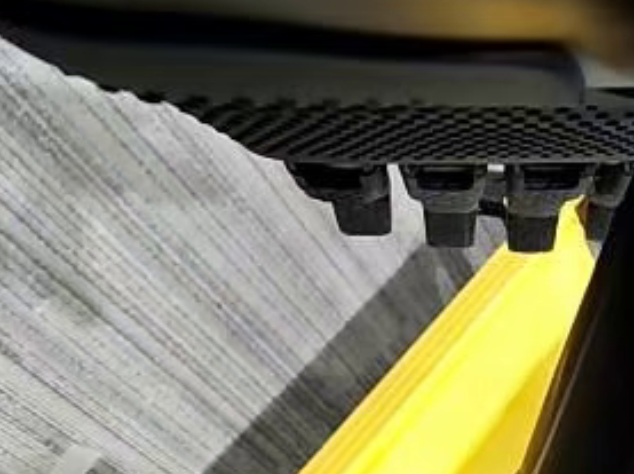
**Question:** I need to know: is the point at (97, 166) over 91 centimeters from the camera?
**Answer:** No.

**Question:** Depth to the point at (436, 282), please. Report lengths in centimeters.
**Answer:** Roughly 78.6 centimeters.

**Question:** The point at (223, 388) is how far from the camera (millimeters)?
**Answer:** Roughly 686 millimeters.

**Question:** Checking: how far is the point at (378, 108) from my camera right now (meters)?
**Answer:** Roughly 0.082 meters.

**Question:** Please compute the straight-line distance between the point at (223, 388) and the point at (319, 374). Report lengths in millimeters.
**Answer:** Roughly 100 millimeters.

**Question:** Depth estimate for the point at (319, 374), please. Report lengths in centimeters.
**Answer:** Roughly 73.4 centimeters.

